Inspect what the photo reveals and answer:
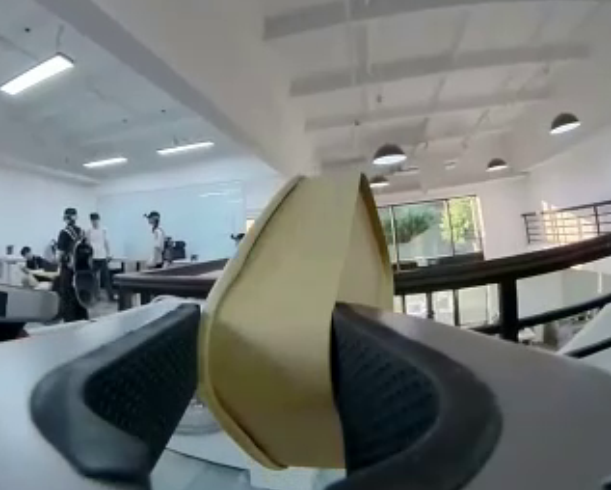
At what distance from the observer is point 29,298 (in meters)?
0.178

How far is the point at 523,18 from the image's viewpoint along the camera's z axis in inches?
116.25

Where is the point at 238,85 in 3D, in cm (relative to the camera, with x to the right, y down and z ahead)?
(-62.4, -148.1, 240.5)

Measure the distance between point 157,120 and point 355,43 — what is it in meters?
4.386

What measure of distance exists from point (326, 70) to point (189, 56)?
3340 mm

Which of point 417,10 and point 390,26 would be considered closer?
point 417,10

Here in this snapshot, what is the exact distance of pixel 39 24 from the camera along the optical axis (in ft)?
6.237

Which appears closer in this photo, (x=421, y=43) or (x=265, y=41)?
(x=265, y=41)

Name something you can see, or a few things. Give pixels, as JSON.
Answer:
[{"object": "food container", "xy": [301, 251]}]

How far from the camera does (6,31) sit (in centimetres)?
179.7

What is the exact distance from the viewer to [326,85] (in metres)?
4.427

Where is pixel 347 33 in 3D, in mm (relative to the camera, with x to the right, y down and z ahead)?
(615, -2584, 3020)

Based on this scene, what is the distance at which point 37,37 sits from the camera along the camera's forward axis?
2102 mm

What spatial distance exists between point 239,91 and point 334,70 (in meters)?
2.589

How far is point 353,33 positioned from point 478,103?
10.959 ft

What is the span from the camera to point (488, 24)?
3118 millimetres

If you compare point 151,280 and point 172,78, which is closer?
point 151,280

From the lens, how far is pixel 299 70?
4139 mm
